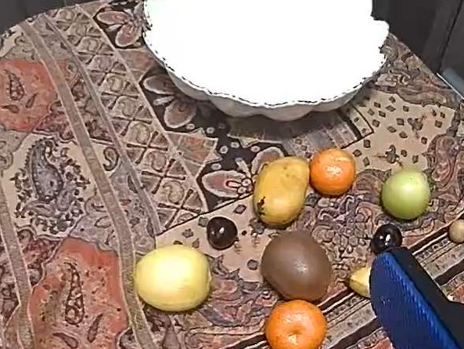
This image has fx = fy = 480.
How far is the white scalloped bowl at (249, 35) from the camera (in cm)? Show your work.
Actual span: about 27.4 cm
Edge pixels: (145, 24), (382, 46)
Apparent span = sqrt((382 - 145)^2 + (46 - 24)^2) = 238 px
Depth = focal length * actual span / apparent span = 480 * 27.4 / 238 = 55.3 cm
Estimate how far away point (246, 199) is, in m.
0.45
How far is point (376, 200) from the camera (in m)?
0.44
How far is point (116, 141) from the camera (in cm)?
50.7
